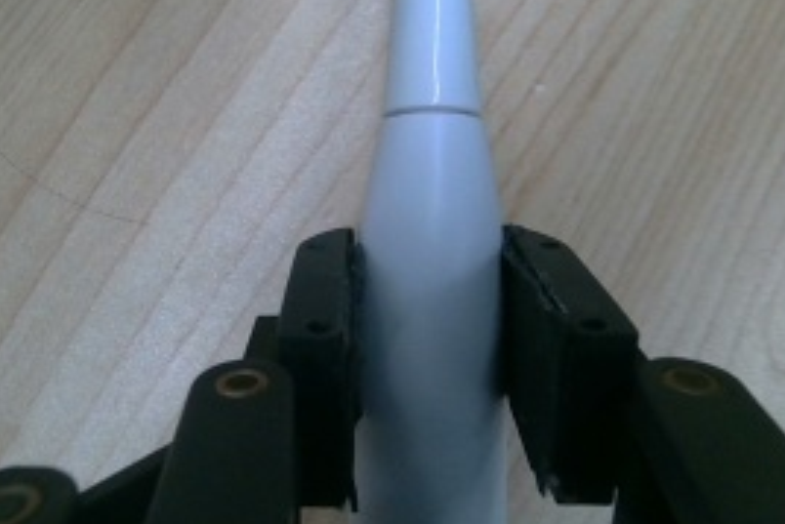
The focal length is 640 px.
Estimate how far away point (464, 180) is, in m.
0.091
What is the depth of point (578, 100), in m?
0.116
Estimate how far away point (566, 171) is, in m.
0.116
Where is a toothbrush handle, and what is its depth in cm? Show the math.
Location: (429, 335)
Edges: (361, 244), (498, 248)
Size in the image = sqrt((498 - 361)**2 + (248 - 244)**2) = 137 px
Physical size ~ 2.0 cm
Distance = focal length * physical size / size in the image = 640 * 2.0 / 137 = 9.3 cm
